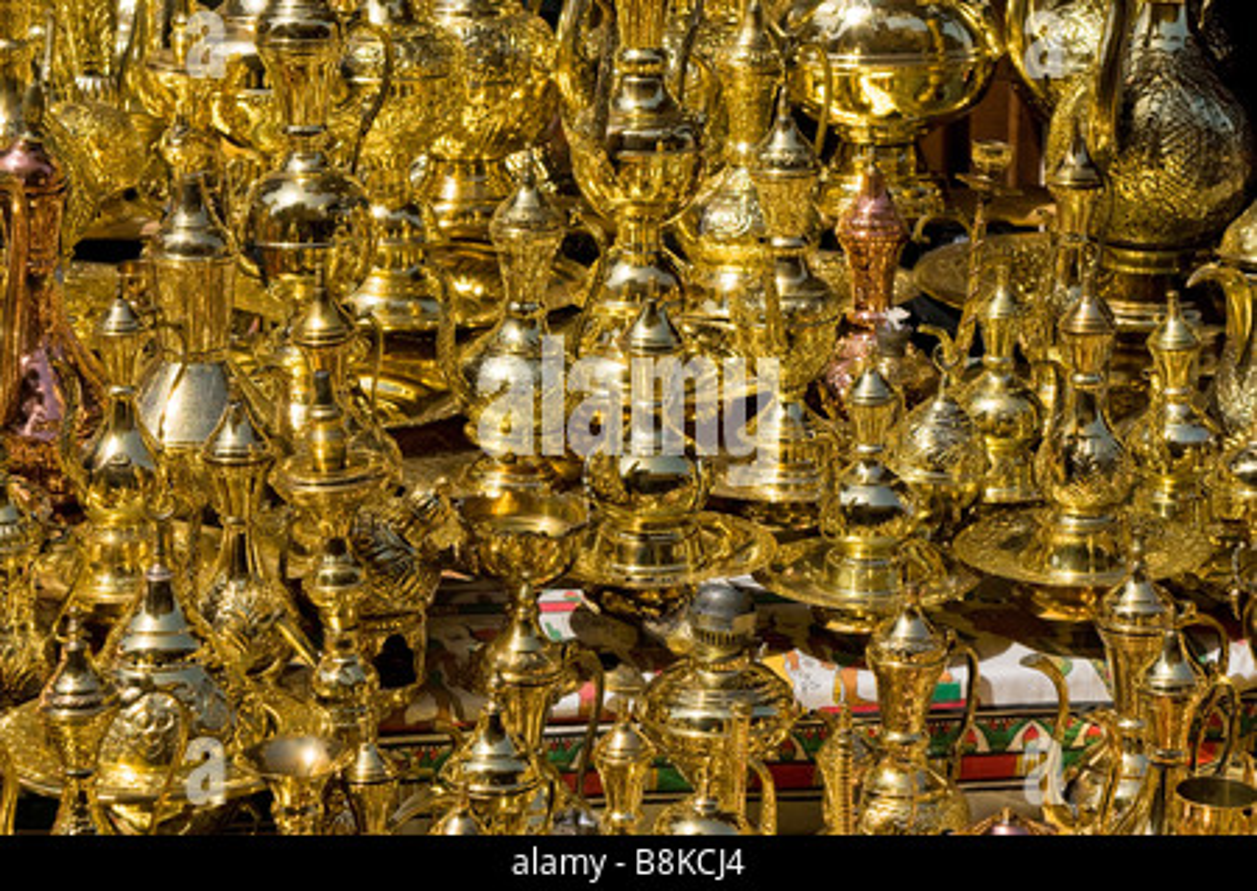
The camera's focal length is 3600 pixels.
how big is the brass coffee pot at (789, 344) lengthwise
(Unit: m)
0.30 m

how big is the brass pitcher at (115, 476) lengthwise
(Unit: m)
0.20 m

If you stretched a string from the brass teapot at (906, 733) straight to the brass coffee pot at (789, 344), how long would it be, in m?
0.49 m

